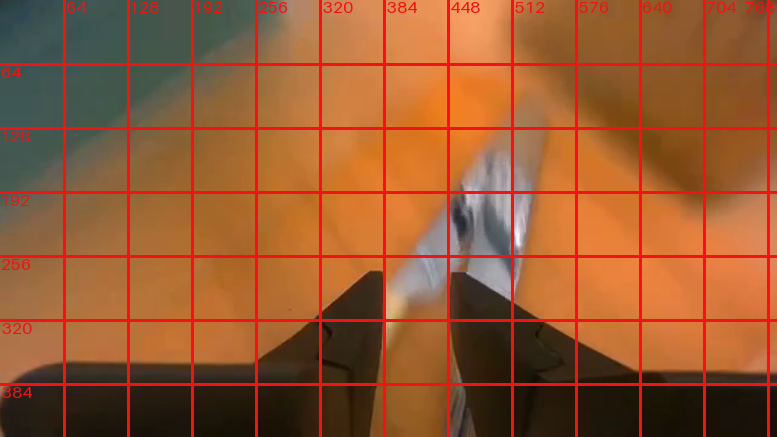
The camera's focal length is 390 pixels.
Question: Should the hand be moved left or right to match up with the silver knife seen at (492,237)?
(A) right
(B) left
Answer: A

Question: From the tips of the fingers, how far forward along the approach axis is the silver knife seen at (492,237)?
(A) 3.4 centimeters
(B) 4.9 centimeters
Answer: B

